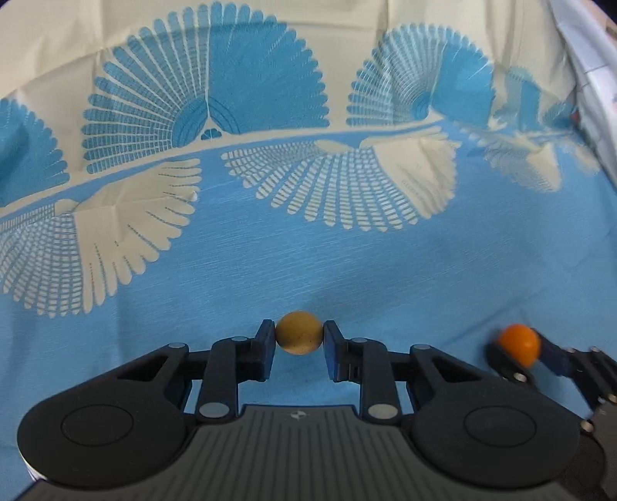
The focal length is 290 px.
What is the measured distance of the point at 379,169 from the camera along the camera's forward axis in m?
0.264

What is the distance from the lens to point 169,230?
0.222 m

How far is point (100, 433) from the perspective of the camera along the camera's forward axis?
42 millimetres

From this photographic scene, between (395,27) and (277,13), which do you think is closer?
(277,13)

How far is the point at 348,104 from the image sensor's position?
299 mm

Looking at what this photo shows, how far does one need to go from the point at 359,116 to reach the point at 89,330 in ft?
1.145

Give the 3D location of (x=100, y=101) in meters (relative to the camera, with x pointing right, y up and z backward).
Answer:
(-0.194, 0.151, -0.196)

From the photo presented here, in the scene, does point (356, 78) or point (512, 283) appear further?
point (356, 78)

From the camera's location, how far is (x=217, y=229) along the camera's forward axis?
0.740 ft

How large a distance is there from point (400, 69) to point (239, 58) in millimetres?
197

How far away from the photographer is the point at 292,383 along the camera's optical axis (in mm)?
161

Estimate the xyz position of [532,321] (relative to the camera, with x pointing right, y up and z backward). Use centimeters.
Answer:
(19.9, -5.4, -18.1)

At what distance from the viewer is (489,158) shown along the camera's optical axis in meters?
0.300

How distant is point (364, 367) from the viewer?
8.2 cm

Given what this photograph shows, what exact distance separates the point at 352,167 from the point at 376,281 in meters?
0.124

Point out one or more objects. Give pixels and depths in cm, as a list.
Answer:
- blue patterned cloth (309, 254): 21.5 cm
- tan round fruit (298, 332): 13.5 cm
- orange fruit (518, 344): 15.2 cm

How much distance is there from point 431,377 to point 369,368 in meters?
0.019

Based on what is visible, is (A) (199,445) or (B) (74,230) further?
(B) (74,230)
